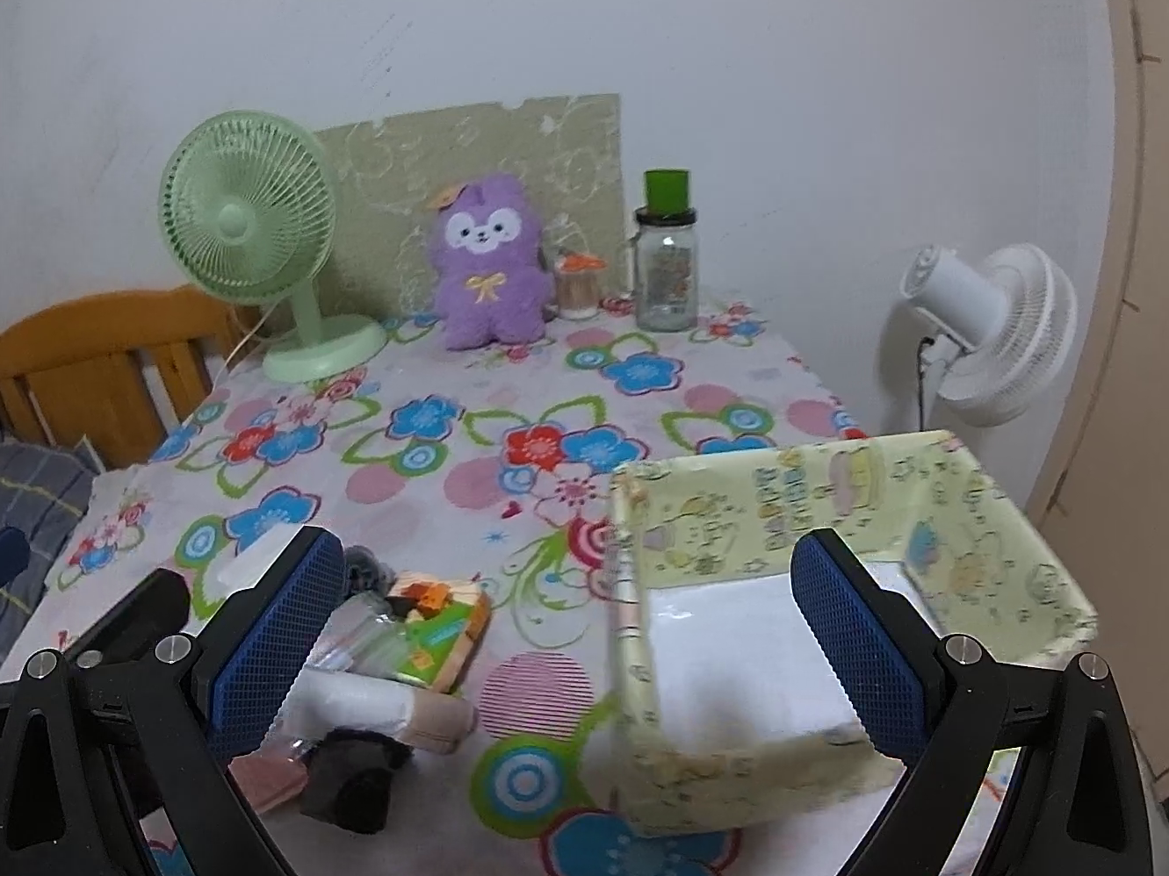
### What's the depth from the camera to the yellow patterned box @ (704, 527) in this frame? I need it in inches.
The range from the camera to the yellow patterned box @ (704, 527) is 10.3 in.

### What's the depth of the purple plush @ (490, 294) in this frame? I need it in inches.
The range from the camera to the purple plush @ (490, 294) is 23.8 in.

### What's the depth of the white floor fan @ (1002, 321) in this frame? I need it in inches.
The range from the camera to the white floor fan @ (1002, 321) is 22.4 in.

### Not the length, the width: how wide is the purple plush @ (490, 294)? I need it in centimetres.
The real-world width of the purple plush @ (490, 294) is close to 12.6 cm.

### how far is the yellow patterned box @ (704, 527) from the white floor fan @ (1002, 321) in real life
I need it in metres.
The distance from the white floor fan @ (1002, 321) to the yellow patterned box @ (704, 527) is 0.635 m.

